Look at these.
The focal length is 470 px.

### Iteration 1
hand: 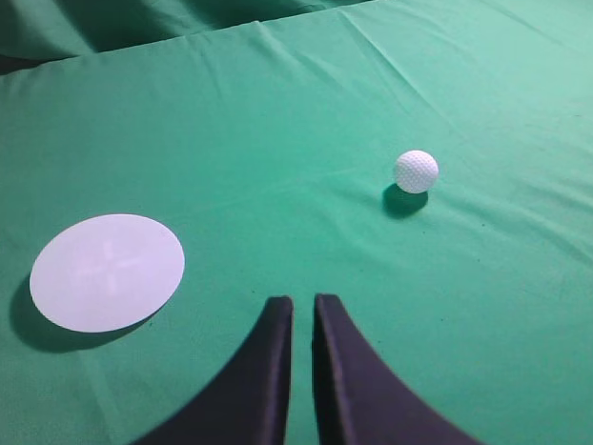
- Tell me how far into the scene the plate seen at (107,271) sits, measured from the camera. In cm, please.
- approx. 39.3 centimeters

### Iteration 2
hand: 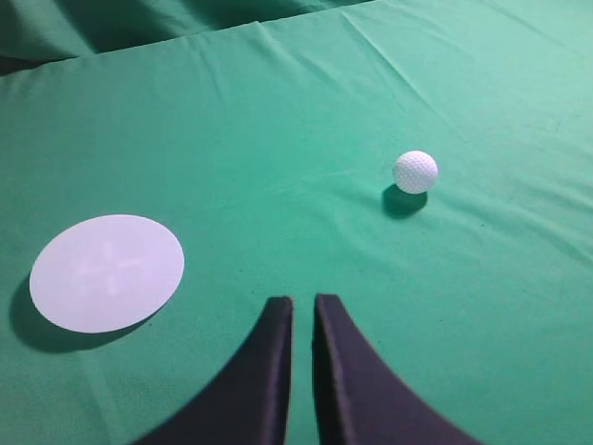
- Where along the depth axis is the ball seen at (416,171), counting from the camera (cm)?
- approx. 41.8 centimeters
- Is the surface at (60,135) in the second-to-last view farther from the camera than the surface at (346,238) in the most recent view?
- yes
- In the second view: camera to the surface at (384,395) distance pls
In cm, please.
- approx. 7.6 centimeters
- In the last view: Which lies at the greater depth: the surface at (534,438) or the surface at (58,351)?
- the surface at (58,351)
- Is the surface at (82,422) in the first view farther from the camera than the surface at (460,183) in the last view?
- no
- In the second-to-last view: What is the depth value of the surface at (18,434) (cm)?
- approx. 31.5 centimeters
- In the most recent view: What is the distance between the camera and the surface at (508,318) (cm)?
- approx. 35.4 centimeters
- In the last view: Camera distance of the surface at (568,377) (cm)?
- approx. 32.3 centimeters
